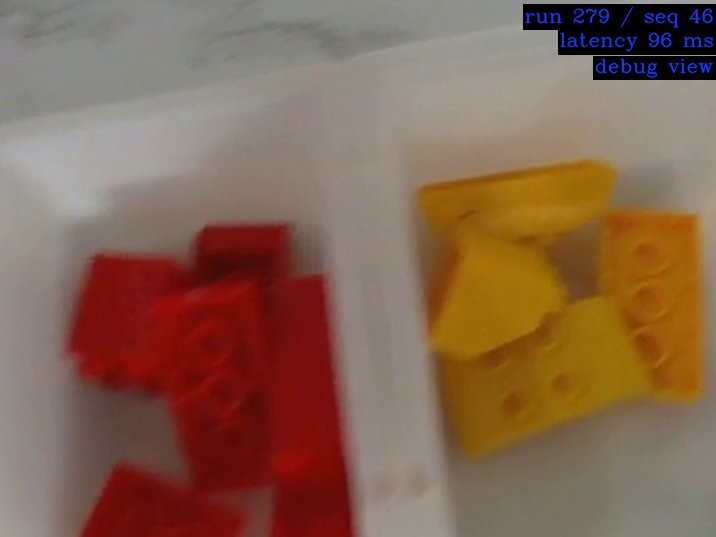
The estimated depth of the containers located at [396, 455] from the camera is 18.2 cm.
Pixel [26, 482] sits 22.1 cm from the camera.
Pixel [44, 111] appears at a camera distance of 34.3 cm.
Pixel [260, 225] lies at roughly 28.1 cm from the camera.
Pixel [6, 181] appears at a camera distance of 23.8 cm.
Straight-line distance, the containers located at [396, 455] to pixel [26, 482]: 11.5 cm.
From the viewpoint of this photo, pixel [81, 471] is 25.3 cm away.
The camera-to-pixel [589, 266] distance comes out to 27.2 cm.
